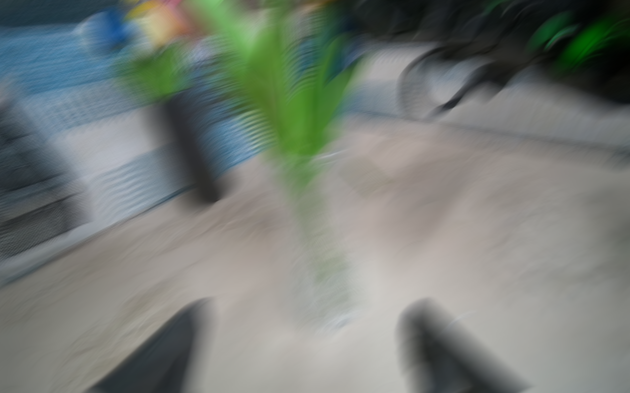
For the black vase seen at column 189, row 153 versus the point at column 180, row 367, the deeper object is the black vase seen at column 189, row 153.
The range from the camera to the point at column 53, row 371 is 0.261 m.
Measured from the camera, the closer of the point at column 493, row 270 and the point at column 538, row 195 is the point at column 493, row 270.
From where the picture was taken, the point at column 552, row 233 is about 0.310 m away.
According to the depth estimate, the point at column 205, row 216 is 0.460 m from the camera.
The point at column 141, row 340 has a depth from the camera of 0.275 m.
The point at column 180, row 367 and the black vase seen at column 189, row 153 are 0.406 m apart.
